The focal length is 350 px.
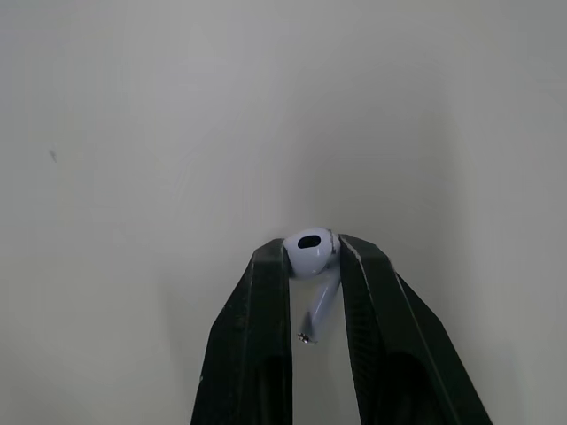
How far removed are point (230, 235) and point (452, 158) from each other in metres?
0.076

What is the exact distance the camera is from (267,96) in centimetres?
10.9

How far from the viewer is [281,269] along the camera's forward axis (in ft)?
0.248

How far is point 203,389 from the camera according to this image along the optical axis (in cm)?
5.8

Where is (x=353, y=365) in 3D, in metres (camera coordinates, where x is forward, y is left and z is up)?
(0.077, -0.015, -0.034)

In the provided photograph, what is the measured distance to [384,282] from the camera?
0.072m

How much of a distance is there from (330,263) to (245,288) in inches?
1.16

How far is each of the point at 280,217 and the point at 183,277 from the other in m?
0.037

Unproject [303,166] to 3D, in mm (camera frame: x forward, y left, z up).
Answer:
(111, -6, 15)

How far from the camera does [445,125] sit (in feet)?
0.365

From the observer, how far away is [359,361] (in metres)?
0.073

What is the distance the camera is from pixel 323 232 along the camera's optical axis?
0.093 m

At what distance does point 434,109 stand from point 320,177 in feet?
0.141

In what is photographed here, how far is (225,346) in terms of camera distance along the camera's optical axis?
0.063 meters

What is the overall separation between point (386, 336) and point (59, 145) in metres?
0.119

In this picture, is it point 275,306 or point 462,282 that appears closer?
point 275,306

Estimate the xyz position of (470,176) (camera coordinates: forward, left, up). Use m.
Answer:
(0.113, -0.061, 0.013)

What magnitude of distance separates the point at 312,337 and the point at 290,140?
61 mm

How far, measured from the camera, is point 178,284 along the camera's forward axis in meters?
0.114

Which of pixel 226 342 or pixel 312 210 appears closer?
pixel 226 342

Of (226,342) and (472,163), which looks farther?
(472,163)
